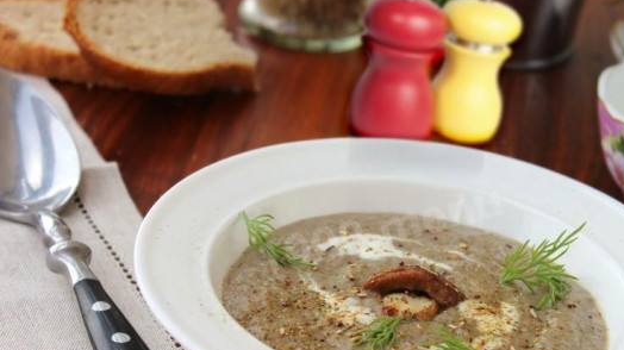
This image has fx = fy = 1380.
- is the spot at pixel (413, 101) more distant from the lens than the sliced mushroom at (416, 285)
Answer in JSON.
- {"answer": true}
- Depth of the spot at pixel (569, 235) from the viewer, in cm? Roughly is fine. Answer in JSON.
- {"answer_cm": 56}
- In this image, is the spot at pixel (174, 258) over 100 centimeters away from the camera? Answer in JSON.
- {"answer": false}
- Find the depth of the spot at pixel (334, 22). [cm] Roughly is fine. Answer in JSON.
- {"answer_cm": 84}
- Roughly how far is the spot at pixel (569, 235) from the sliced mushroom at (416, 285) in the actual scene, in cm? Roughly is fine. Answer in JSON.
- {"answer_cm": 8}
